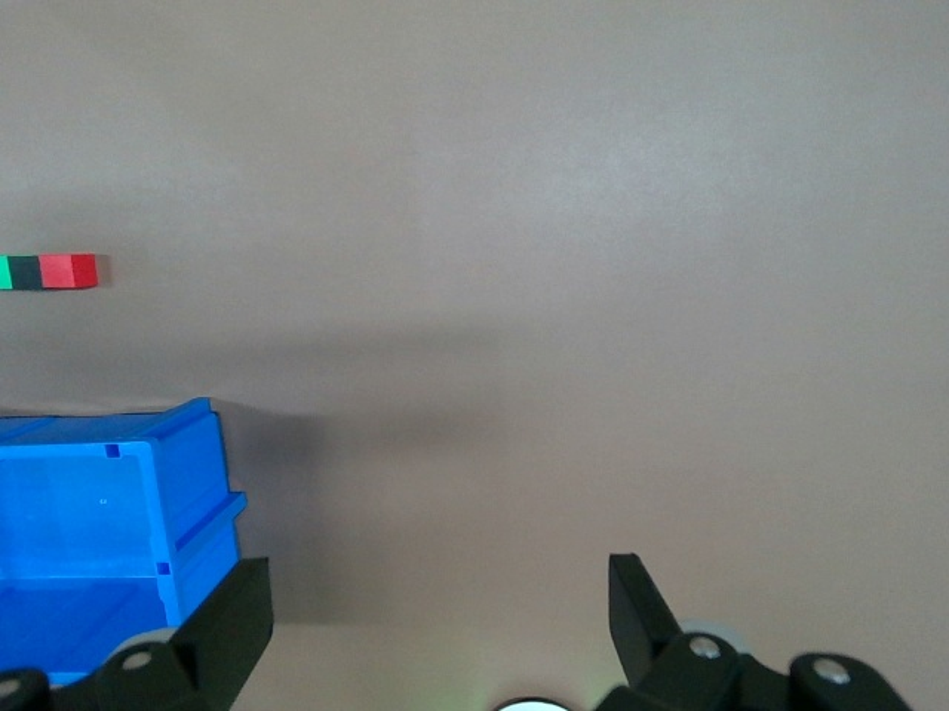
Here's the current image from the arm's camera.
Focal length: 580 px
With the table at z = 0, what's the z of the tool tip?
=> about 17.8 in
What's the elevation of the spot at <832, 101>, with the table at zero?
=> about 0.0 in
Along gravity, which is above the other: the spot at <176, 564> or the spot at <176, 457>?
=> the spot at <176, 564>
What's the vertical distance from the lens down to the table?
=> about 23.6 in
